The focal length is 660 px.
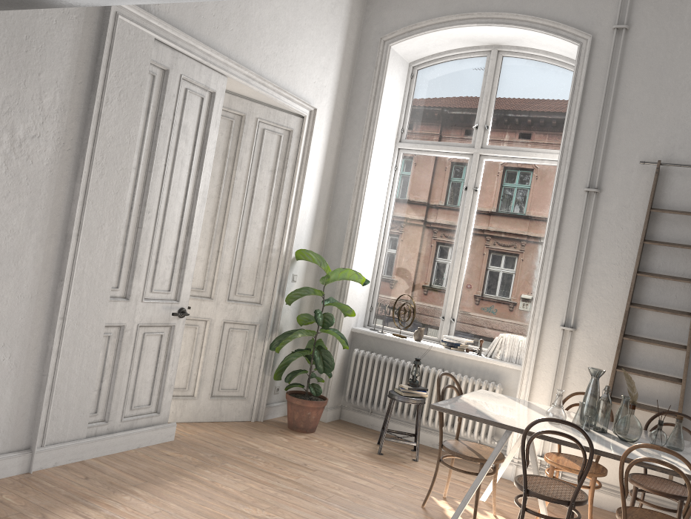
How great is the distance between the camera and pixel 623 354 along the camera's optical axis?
5.20m

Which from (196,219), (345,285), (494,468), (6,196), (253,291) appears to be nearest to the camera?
(6,196)

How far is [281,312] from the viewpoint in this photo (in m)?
6.05

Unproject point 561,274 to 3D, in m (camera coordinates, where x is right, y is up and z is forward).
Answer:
(1.81, -0.13, 5.49)

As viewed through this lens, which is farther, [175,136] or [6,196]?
[175,136]

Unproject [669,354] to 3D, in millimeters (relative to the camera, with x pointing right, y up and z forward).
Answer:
(2517, -733, 5043)

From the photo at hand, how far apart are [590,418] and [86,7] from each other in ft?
13.3

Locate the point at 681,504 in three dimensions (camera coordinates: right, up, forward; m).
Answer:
(2.20, -1.61, 4.26)

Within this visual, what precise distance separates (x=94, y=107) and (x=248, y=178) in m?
1.87

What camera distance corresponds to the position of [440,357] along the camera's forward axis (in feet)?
20.4

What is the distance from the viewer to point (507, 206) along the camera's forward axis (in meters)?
6.27

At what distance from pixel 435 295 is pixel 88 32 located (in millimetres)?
3945

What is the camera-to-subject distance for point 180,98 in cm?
470

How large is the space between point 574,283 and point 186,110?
3.37 m

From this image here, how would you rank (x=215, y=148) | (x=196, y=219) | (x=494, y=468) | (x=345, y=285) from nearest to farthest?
1. (x=494, y=468)
2. (x=196, y=219)
3. (x=215, y=148)
4. (x=345, y=285)

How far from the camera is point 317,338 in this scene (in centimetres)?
656

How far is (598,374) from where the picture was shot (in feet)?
14.2

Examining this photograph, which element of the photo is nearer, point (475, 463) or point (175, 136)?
point (175, 136)

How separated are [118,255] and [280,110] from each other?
2157 mm

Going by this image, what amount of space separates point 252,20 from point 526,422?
11.9ft

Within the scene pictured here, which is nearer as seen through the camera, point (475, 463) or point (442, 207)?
point (475, 463)

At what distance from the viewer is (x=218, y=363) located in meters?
5.75

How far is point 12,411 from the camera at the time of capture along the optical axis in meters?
3.86
